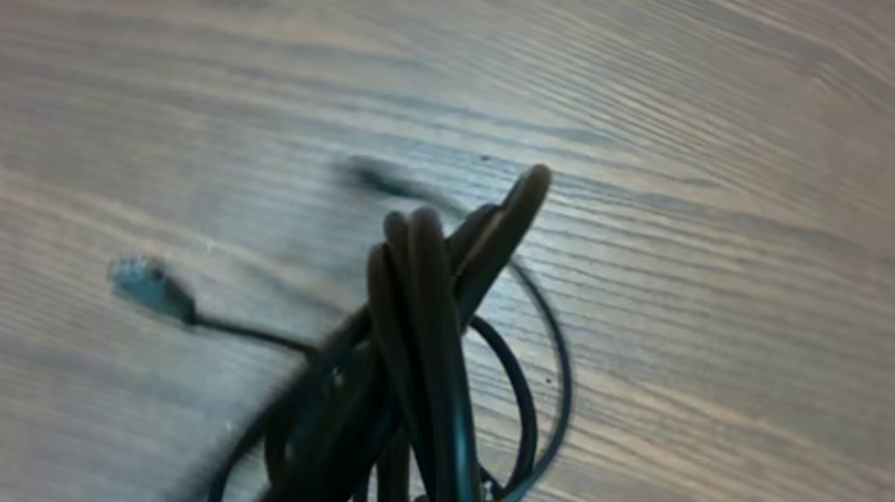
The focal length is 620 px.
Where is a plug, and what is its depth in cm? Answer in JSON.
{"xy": [148, 285], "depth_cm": 29.1}
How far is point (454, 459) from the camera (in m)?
0.073
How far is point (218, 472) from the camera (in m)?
0.299
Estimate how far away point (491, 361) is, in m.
0.324
